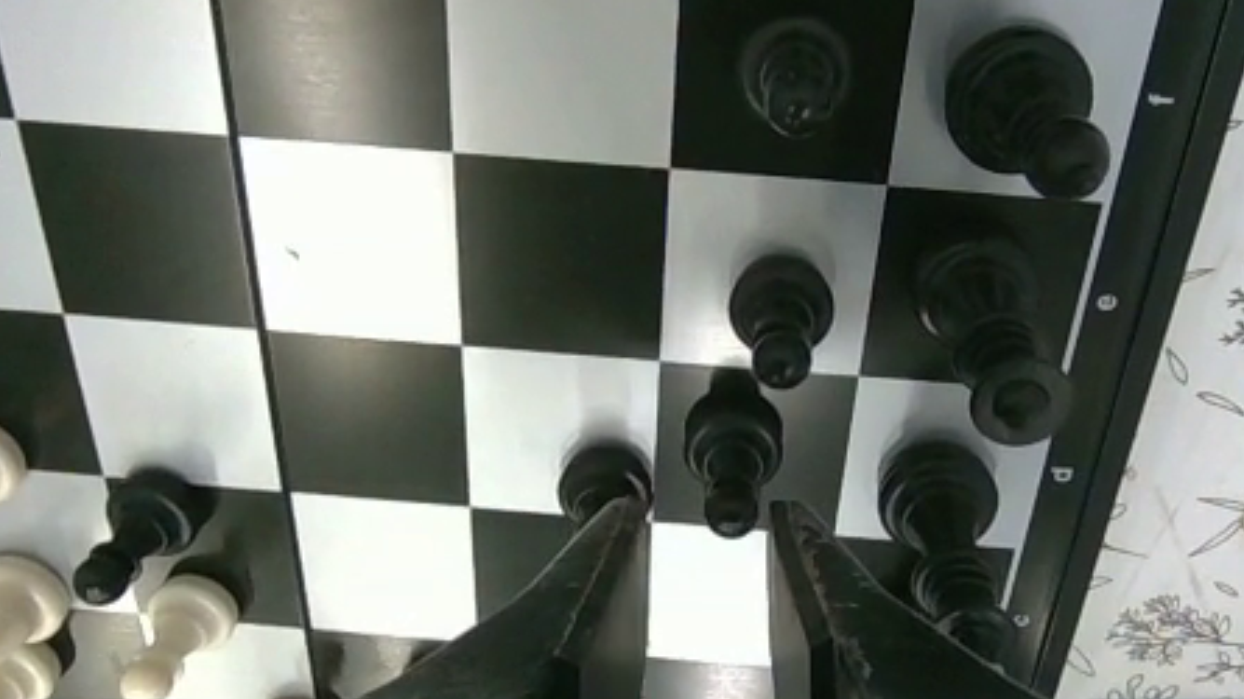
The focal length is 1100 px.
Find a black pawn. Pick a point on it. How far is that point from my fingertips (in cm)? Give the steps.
Where the fingertips would meet: pixel (699, 532), depth: about 14.9 cm
Black pawn: pixel (778, 308), depth: about 15.8 cm
Ahead = object depth - fingertip depth = 15.8 - 14.9 = 0.9 cm
Right of the fingertips: about 1.1 cm
Down from the fingertips: about -3.1 cm
Distance = sqrt(ahead^2 + right^2 + down^2) = sqrt(0.9^2 + 1.1^2 + (-3.1)^2) = 3.4 cm
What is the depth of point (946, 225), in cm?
16.1
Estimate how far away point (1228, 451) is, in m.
0.199
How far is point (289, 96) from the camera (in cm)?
15.6
